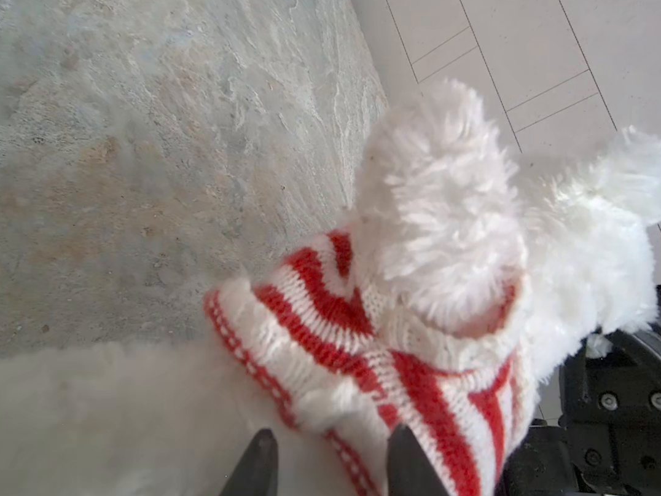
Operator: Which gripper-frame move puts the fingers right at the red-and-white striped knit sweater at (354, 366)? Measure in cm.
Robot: 0.7 to the right, 0.7 up, 1.7 forward
